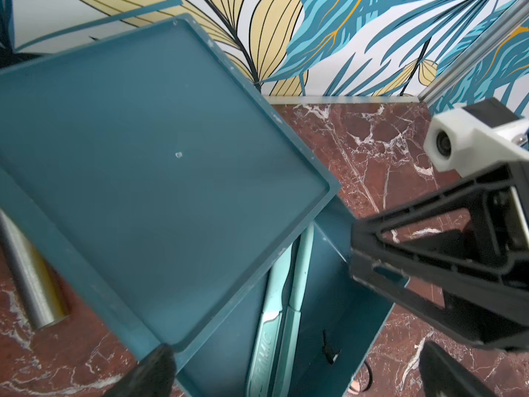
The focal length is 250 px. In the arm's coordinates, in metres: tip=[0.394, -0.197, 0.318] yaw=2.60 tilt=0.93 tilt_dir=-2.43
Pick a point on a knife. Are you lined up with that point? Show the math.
Knife: pixel (270, 322)
Where the gripper would land if lowered straight down: (230, 336)
Error right in the image: about 0.035 m
Error up in the image: about 0.010 m
Image right, in the arm's axes = (cos(yaw), sin(yaw)) = (cos(2.60), sin(2.60)) = (-0.857, 0.516)
Image up, in the arm's axes = (-sin(yaw), cos(yaw)) = (-0.516, -0.857)
Move = error right * image right + error up * image up = 0.035 * (-0.857, 0.516) + 0.010 * (-0.516, -0.857) = (-0.035, 0.009) m
New position = tip + move = (0.394, -0.197) + (-0.035, 0.009) = (0.359, -0.188) m
Length of the move = sqrt((-0.035)^2 + 0.009^2) = 0.036 m
Lined up (within 0.02 m)? 0.036 >= 0.02, so no
